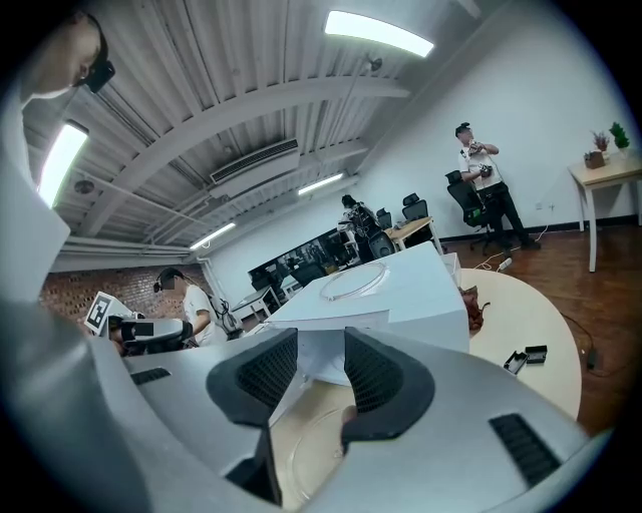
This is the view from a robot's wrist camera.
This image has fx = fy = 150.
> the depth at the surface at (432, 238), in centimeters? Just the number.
219.0
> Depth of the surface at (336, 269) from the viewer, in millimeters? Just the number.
4252
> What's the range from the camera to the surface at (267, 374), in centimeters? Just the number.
6.8
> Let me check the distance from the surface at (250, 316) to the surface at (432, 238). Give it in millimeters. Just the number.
4916
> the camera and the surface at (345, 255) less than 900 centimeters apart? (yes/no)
Yes
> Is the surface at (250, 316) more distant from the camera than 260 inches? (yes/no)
No
